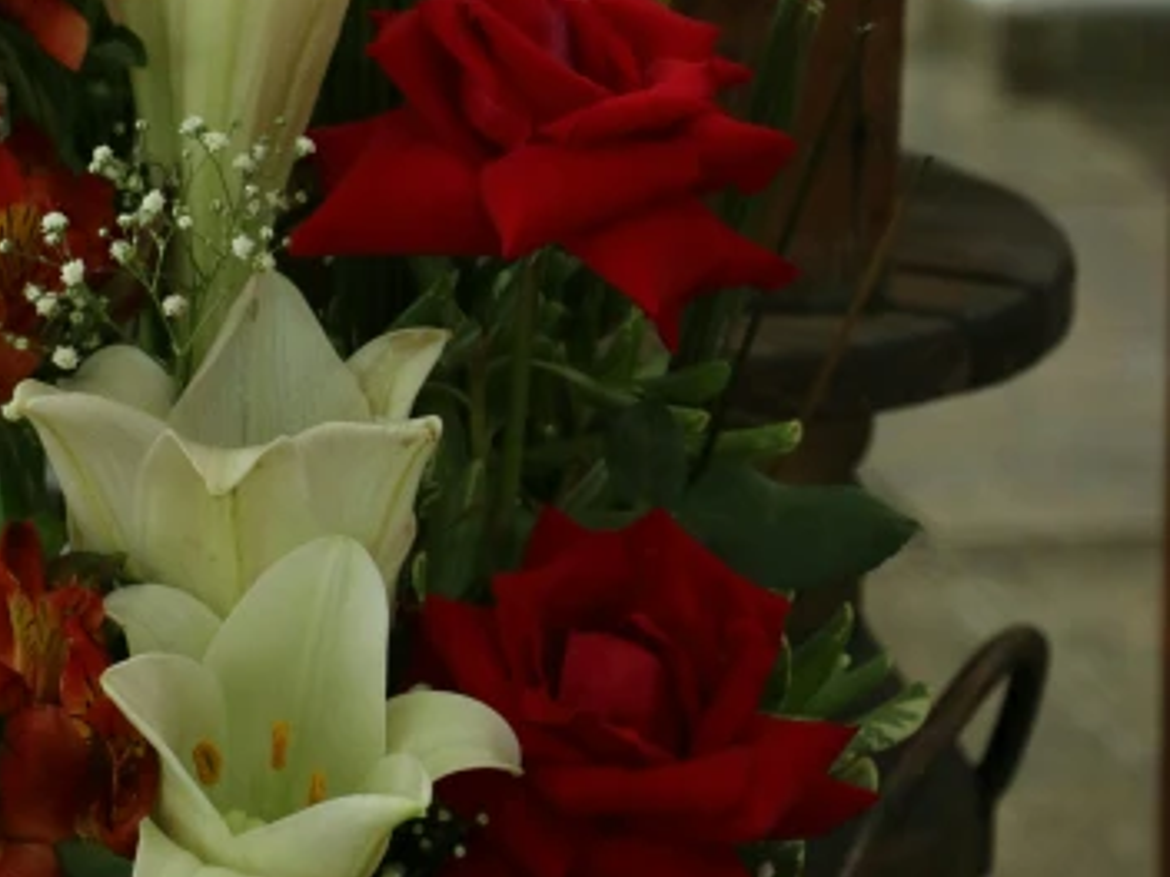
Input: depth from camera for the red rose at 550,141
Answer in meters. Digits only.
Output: 1.541
